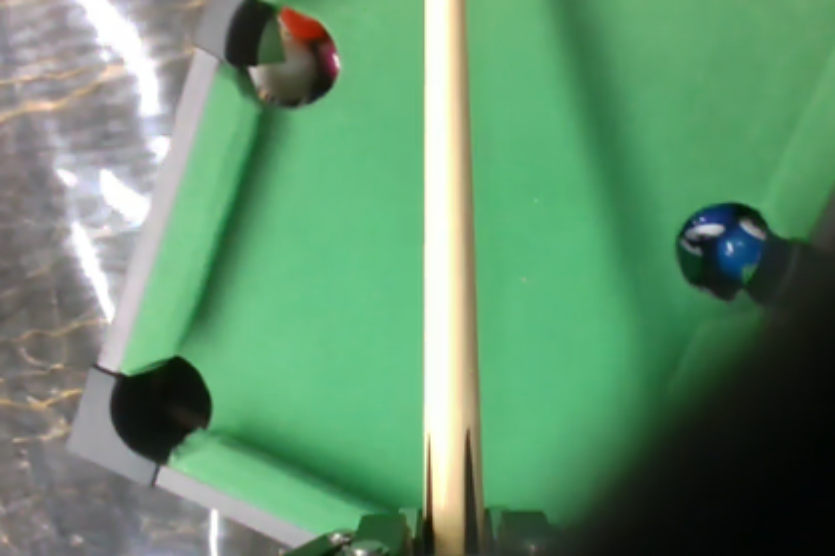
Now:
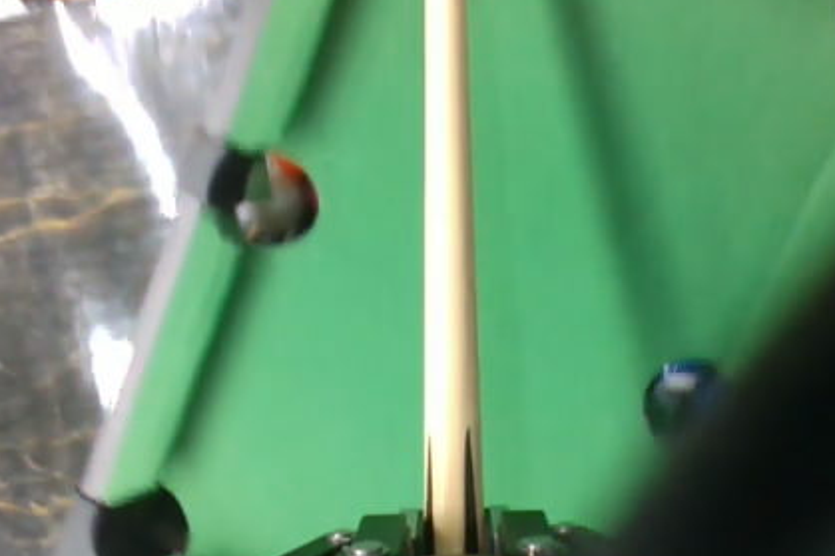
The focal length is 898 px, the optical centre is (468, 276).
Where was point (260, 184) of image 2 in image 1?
[272, 45]
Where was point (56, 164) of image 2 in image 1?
[43, 41]
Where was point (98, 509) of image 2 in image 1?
[118, 380]
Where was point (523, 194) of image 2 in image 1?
[548, 44]
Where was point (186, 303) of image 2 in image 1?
[205, 167]
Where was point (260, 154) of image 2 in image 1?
[275, 10]
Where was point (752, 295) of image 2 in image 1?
[776, 138]
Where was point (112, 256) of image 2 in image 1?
[105, 136]
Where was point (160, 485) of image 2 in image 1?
[181, 358]
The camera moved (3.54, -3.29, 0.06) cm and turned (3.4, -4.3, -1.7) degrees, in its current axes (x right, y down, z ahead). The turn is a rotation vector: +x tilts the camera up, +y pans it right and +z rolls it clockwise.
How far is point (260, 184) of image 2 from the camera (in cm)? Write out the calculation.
Same point in image 1: (272, 45)
Lens distortion: small
Corrected for the turn = (272, 45) rotated by (-3.4, 4.3, 1.7) degrees = (350, 99)
Disparity in x = 350 - 260 = 90 px
Pixels from centre = 350 - 468 = -118 px
Depth = (focal length · move right - pixels from centre · move ahead) / disparity = (898 · 3.54 - (-118) · 0.06) / 90 = (3178.92 - (-7.08)) / 90 = 3186 / 90 = 35.4 cm
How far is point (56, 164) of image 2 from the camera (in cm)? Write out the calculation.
Same point in image 1: (43, 41)
Lens distortion: small
Corrected for the turn = (43, 41) rotated by (-3.4, 4.3, 1.7) degrees = (134, 93)
Disparity in x = 134 - 56 = 78 px
Pixels from centre = 134 - 468 = -334 px
Depth = (focal length · move right - pixels from centre · move ahead) / disparity = (898 · 3.54 - (-334) · 0.06) / 78 = (3178.92 - (-20.04)) / 78 = 3198.96 / 78 = 41.0 cm
